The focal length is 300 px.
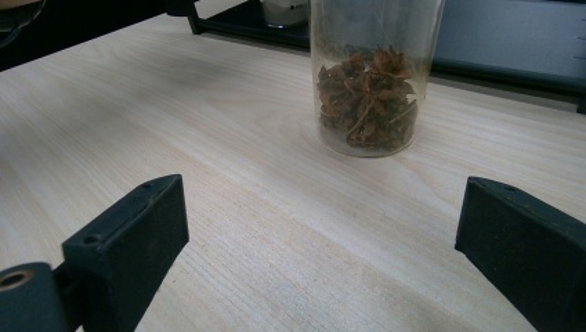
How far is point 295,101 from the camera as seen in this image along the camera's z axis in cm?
23.5

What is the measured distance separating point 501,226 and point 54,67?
439 millimetres

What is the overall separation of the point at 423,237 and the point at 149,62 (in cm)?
31.7

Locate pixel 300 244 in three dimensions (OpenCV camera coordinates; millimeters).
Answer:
(4, 37, 143)

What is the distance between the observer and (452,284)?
12.2 centimetres

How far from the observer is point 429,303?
0.12 m

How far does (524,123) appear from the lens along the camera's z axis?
0.19 m

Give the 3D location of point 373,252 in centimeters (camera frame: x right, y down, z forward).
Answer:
(3.7, 3.9, 13.6)

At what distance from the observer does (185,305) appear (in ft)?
0.41

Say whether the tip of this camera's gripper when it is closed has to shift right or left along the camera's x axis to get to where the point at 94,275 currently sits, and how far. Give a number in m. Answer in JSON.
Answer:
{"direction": "left", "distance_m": 0.047}

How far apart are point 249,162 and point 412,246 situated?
0.342ft

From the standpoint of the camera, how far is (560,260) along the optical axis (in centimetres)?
6.3

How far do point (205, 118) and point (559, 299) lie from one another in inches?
8.57

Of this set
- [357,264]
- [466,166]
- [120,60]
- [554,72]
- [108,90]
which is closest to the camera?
[357,264]

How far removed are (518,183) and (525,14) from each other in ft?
0.76

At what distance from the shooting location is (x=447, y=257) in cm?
13.0

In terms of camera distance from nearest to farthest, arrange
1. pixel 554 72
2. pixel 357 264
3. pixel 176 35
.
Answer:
pixel 357 264
pixel 554 72
pixel 176 35

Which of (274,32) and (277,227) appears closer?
(277,227)

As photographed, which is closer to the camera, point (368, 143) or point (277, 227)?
point (277, 227)

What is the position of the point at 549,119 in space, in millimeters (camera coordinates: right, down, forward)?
(163, -30, 189)

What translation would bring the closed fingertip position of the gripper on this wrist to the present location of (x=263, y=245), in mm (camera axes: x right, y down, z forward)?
(-23, 29, 32)

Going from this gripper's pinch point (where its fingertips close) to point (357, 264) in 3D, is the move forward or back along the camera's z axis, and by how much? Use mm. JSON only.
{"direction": "forward", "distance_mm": 20}

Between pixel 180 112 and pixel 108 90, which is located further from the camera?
pixel 108 90

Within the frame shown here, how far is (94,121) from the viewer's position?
0.24 metres

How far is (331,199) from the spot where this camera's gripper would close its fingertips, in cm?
5.0

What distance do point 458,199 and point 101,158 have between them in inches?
8.85

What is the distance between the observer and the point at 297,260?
13.7cm
